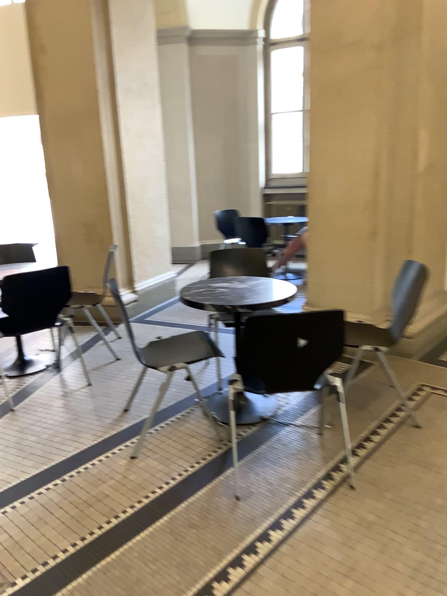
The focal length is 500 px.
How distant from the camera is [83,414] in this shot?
288 centimetres

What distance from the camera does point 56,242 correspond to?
4.77 meters

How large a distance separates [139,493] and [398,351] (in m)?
2.17

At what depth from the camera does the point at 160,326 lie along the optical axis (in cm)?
447

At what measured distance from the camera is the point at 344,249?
140 inches

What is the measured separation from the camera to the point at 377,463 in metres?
2.31

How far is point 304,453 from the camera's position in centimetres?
240

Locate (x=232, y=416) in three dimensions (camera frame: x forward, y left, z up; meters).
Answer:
(2.34, -0.04, -0.57)

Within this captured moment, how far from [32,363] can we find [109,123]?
2196 millimetres

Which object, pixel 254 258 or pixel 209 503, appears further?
pixel 254 258

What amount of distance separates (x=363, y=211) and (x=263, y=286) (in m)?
1.09

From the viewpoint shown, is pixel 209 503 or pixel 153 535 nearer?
pixel 153 535

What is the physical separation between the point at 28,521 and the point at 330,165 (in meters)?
2.82

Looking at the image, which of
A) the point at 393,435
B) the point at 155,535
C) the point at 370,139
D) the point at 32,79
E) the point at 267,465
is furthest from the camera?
the point at 32,79

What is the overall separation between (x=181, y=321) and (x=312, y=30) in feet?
8.52

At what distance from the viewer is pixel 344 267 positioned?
141 inches

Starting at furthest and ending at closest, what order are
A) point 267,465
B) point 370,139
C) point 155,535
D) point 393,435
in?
1. point 370,139
2. point 393,435
3. point 267,465
4. point 155,535

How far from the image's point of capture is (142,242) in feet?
16.1

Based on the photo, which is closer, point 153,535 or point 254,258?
point 153,535

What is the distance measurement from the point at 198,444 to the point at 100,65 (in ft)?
11.0

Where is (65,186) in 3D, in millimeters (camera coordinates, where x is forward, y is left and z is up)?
(4543, 1460, 1009)

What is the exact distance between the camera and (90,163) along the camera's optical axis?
4414 millimetres

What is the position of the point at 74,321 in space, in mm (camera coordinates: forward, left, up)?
(4555, 1379, -230)
